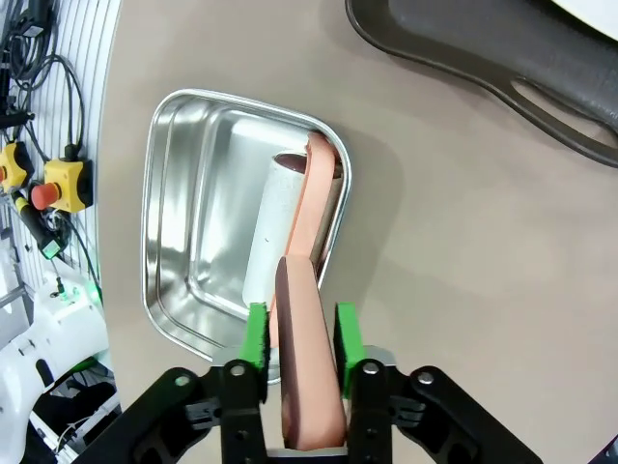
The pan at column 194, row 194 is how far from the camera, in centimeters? 25.5cm
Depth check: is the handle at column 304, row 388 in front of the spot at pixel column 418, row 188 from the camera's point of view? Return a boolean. True
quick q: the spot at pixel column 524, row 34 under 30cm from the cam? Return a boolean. True
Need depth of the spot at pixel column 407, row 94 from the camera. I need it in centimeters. 19.7cm
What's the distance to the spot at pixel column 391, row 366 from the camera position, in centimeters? 10.8cm
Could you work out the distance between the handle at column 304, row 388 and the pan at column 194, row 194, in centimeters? 19.2cm
